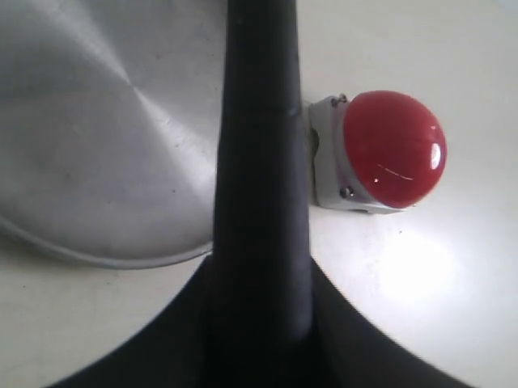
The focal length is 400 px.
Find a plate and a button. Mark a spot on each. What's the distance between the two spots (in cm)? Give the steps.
Plate: pixel (97, 145), depth ≈ 20.6 cm
Button: pixel (392, 147), depth ≈ 26.9 cm
Gap in the image plane ≈ 17.3 cm
Depth gap = 26.9 − 20.6 = 6.3 cm
Total distance = √(gap in the image plane² + depth gap²) = √(17.3² + 6.3²) = 18.4 cm
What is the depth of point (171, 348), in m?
0.069
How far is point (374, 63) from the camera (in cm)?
38.8
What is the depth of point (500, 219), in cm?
49.4
